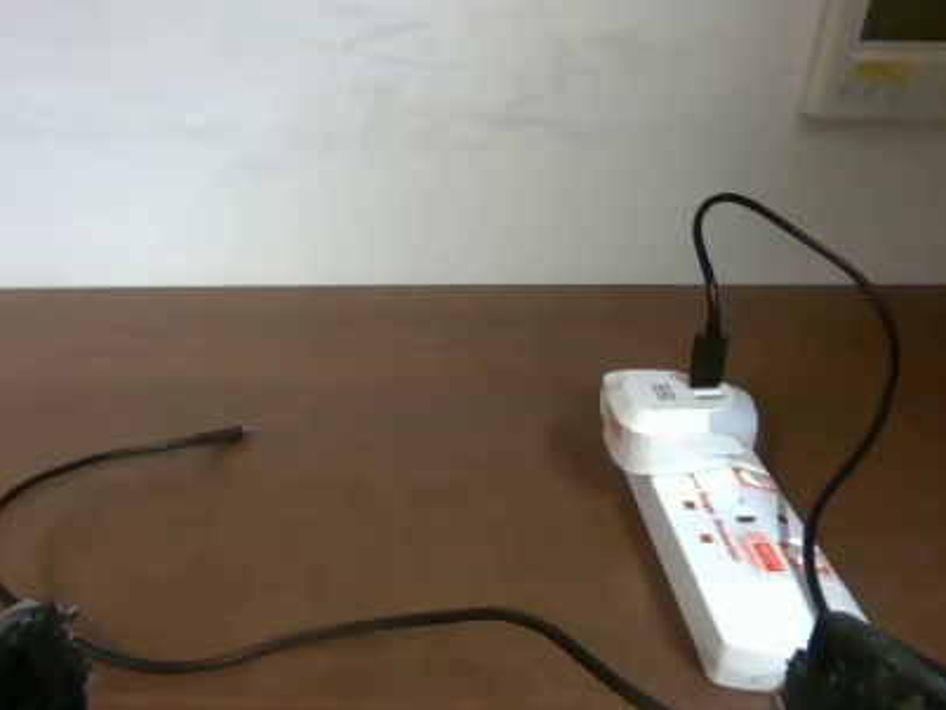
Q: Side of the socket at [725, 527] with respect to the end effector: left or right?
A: right
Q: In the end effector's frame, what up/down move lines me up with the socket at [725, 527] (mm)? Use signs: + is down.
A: 132
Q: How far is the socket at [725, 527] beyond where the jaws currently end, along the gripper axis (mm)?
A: 203
